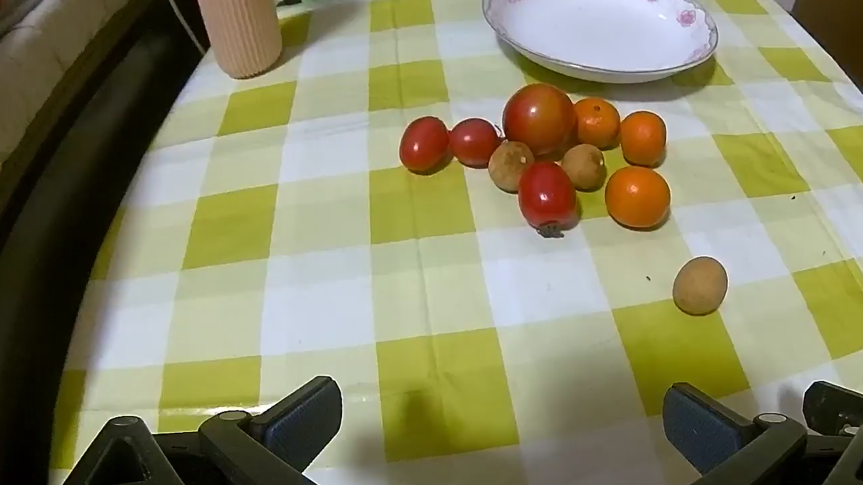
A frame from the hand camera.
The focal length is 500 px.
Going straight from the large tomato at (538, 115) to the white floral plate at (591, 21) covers 17.6 centimetres.
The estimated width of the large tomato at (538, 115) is 4.0 centimetres.
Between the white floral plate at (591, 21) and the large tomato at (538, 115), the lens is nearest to the large tomato.
